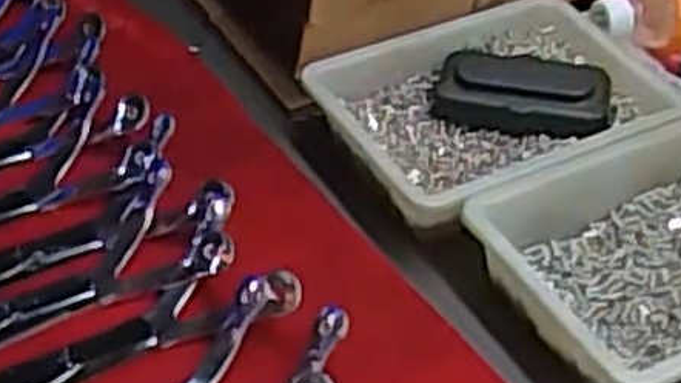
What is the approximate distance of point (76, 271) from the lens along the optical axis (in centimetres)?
61.3

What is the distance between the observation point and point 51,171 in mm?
673

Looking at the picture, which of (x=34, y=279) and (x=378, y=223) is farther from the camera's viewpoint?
(x=378, y=223)

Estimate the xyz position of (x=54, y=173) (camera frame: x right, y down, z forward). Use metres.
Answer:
(-0.178, -0.012, 0.670)

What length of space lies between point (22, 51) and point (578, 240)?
0.388m

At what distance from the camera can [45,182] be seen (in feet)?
2.196

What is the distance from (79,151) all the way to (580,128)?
31.1 centimetres

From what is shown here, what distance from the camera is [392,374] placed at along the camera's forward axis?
55.2 centimetres

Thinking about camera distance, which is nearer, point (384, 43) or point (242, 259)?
point (242, 259)

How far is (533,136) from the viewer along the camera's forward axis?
705 millimetres

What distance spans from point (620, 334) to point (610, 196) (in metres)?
0.092

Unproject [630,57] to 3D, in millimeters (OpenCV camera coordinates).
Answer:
(201, -93, 793)

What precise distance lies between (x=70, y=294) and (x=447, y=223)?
22.0cm

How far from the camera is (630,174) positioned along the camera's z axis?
0.672 metres

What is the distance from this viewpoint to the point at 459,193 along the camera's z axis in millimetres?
624

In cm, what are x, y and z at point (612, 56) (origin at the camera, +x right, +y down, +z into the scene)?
(18.7, -9.4, 78.7)

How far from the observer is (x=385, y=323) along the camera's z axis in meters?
0.584

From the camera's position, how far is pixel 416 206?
2.057ft

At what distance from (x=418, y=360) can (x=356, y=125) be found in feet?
0.615

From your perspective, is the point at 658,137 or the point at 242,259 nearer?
the point at 242,259

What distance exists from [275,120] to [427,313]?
0.605 ft
